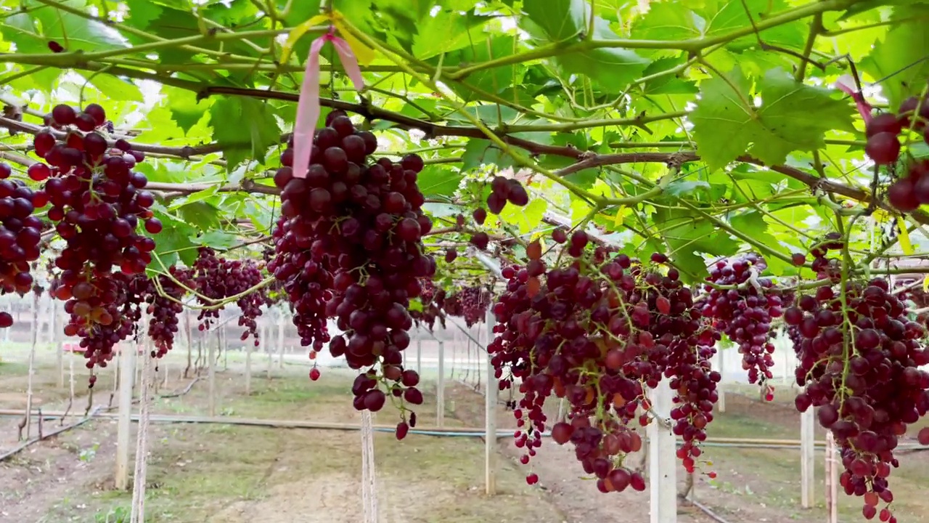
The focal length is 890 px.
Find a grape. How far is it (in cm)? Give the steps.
Position in the image: (355, 256)
Edges: (335, 111), (397, 434)
Size in the image = sqrt((397 - 335)**2 + (434 - 111)**2) = 329 px
Physical size ~ 27.8 cm
Distance = focal length * physical size / size in the image = 890 * 27.8 / 329 = 75.2 cm
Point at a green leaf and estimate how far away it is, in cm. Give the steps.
Position in the image: (763, 123)
Edges: (693, 123), (851, 112)
Size in the image = sqrt((851 - 693)**2 + (123 - 112)**2) = 158 px
Physical size ~ 14.3 cm
Distance = focal length * physical size / size in the image = 890 * 14.3 / 158 = 80.6 cm
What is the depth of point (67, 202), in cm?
85.1
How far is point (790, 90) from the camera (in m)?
0.752
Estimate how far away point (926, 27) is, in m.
0.663
